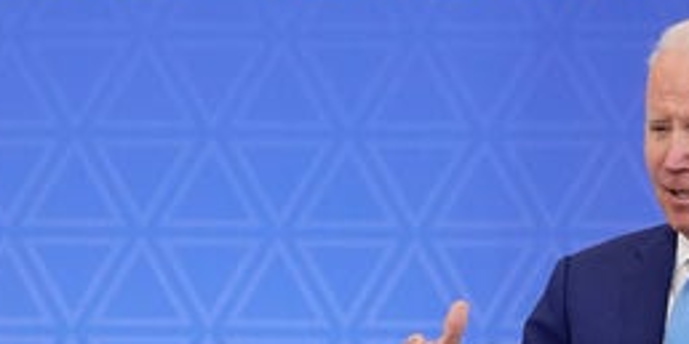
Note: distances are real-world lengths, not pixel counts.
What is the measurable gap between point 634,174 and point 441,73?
444 mm

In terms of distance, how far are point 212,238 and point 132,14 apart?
19.4 inches

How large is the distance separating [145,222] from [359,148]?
0.46m

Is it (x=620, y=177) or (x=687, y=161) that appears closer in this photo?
(x=687, y=161)

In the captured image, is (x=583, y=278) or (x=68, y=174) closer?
(x=583, y=278)

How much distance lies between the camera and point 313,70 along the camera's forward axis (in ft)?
31.9

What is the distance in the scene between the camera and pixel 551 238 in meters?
9.74

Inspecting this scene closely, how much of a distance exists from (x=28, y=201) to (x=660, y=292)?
101 inches

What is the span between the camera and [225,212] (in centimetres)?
973

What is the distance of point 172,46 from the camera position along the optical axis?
385 inches

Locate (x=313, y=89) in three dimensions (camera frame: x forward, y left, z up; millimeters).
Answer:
(9720, 63, 169)

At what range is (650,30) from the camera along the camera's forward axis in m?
9.72

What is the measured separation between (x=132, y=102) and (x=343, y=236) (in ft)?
1.69

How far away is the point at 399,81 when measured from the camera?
9743mm

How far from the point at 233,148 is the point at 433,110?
42 centimetres

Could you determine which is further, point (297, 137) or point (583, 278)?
point (297, 137)

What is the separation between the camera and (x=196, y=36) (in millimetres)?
9777

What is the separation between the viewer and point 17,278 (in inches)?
383

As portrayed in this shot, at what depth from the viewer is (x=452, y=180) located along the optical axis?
9742 millimetres

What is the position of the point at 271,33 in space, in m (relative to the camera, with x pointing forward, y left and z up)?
(9.74, 0.15, 0.28)

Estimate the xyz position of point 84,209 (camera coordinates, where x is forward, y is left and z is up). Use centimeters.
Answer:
(975, 53, -8)
